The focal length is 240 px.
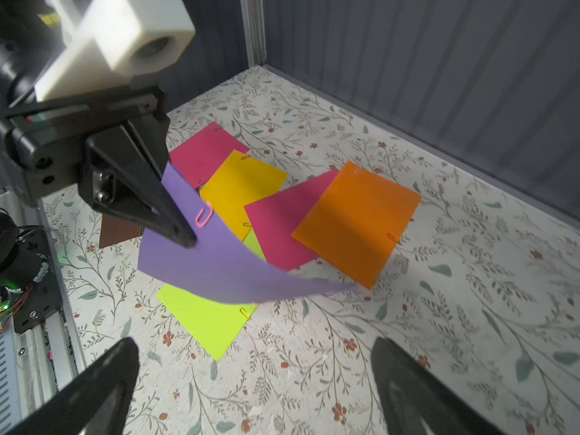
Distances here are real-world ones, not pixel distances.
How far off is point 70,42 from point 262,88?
0.668 meters

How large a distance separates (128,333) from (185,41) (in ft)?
1.312

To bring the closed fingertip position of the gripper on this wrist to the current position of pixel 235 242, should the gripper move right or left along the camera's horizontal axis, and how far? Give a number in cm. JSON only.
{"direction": "left", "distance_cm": 2.3}

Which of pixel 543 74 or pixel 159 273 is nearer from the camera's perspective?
pixel 159 273

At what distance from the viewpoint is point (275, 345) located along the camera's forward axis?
347 millimetres

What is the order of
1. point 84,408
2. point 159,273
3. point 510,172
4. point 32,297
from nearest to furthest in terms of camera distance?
point 84,408, point 159,273, point 32,297, point 510,172

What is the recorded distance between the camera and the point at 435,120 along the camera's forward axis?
0.573 m

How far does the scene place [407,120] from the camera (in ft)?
2.021

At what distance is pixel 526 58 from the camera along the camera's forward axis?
0.428m

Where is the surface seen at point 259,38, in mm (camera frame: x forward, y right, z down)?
(760, -102, -531)

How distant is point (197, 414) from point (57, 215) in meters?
0.482

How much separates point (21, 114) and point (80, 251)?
1.425 ft

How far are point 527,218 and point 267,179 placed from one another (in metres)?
0.448

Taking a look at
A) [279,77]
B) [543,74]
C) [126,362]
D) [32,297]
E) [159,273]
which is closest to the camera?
[126,362]

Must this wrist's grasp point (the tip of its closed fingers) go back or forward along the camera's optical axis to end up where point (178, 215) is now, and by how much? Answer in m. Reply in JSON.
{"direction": "forward", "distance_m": 0.052}

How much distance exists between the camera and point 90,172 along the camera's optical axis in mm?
133

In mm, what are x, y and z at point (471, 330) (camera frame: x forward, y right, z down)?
(366, 240, 141)

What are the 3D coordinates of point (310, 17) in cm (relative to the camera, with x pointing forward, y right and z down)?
(64.4, 4.9, -48.9)

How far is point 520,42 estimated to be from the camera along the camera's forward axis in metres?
0.422

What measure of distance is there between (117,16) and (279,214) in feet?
1.286

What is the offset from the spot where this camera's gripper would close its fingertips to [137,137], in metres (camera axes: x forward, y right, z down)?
(0.041, -0.080, -0.095)

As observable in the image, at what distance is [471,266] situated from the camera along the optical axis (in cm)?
41.5

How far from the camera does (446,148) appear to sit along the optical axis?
1.930 feet

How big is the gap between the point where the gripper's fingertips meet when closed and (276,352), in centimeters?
27.8

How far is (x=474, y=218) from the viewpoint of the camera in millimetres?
461

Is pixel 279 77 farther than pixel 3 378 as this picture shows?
Yes

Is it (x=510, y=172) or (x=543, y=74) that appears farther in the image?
(x=510, y=172)
